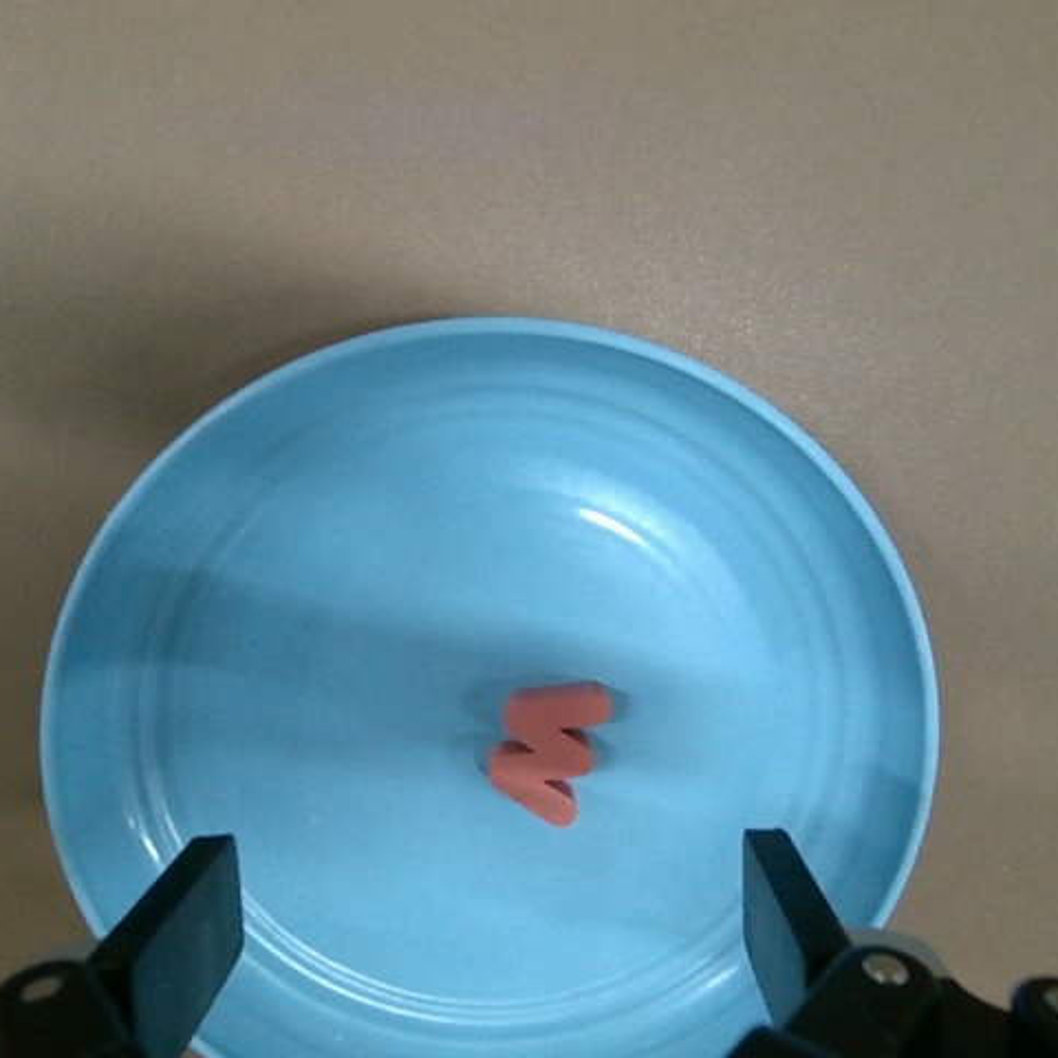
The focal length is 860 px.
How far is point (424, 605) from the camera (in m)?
0.198
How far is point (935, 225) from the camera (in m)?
0.192
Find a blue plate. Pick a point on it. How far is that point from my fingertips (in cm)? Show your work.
Where the fingertips would meet: pixel (492, 843), depth ≈ 16.4 cm
Blue plate: pixel (435, 519), depth ≈ 19.4 cm
Ahead = object depth − fingertip depth = 19.4 − 16.4 = 3.0 cm
Right of the fingertips ≈ -1.5 cm
Down from the fingertips ≈ -6.3 cm
Distance = √(ahead² + right² + down²) = √(3.0² + (-1.5)² + (-6.3)²) = 7.1 cm
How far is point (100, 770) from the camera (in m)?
0.188
